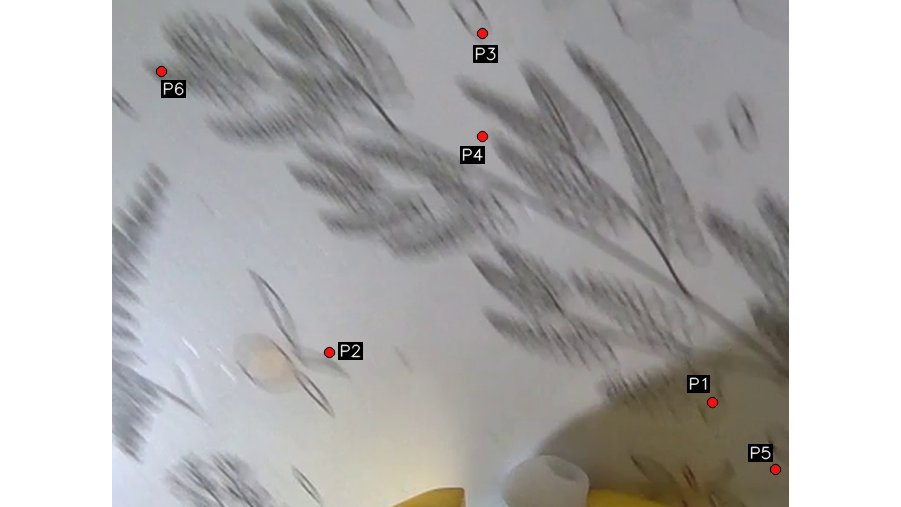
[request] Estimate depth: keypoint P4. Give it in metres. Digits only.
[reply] 0.079
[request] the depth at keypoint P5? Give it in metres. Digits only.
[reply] 0.082
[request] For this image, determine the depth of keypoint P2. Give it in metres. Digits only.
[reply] 0.094
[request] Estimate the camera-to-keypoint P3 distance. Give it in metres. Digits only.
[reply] 0.076
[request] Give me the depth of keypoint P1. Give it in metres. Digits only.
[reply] 0.082
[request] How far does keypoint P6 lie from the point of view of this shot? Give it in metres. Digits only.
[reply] 0.087
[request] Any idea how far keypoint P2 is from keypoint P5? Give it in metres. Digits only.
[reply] 0.066
